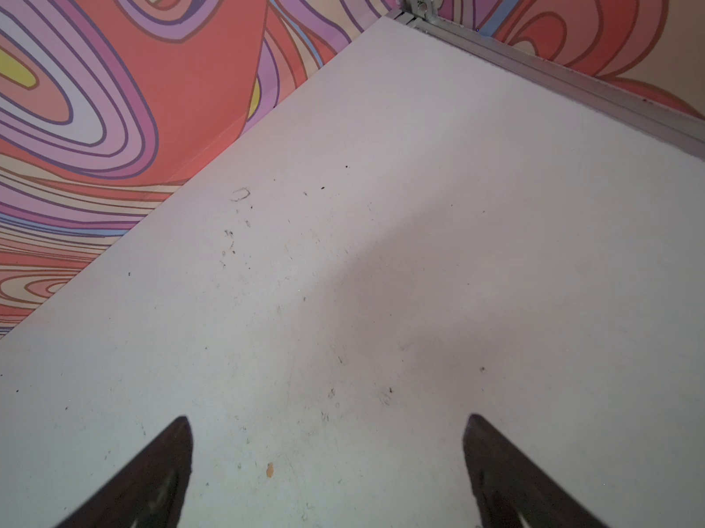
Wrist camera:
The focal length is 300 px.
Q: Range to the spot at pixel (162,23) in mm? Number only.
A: 328
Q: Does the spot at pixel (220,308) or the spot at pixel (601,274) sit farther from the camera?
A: spot at pixel (220,308)
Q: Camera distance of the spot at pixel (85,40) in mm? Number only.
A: 307
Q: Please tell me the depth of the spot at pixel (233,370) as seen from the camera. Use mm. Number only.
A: 243
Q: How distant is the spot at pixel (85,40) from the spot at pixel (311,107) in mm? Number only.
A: 265
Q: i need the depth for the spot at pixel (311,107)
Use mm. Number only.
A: 370
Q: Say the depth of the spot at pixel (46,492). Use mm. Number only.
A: 261
